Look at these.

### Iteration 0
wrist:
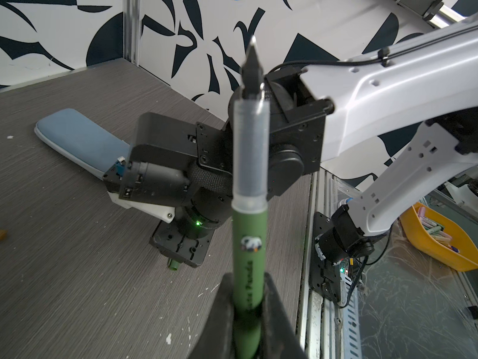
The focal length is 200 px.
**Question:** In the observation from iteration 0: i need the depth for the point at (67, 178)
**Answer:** ~35.9cm

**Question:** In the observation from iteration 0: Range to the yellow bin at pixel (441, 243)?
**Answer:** ~64.3cm


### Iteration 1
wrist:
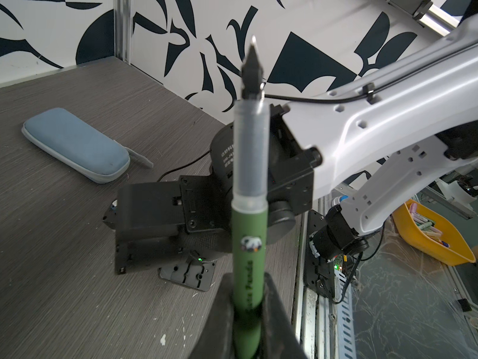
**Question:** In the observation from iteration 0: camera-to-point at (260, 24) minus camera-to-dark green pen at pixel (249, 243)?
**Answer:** ~45.9cm

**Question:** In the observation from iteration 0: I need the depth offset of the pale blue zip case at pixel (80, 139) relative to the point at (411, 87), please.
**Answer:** ~23.2cm

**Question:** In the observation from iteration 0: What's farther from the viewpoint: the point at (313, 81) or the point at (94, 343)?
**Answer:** the point at (94, 343)

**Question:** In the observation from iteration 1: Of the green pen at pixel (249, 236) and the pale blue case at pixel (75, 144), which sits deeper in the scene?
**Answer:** the pale blue case

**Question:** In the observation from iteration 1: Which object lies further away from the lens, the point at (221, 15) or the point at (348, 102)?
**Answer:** the point at (221, 15)

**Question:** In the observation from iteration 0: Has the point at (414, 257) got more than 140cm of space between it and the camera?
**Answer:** no

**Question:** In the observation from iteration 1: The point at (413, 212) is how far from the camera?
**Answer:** ~69.0cm

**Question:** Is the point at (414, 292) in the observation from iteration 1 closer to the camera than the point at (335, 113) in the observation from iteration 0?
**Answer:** no

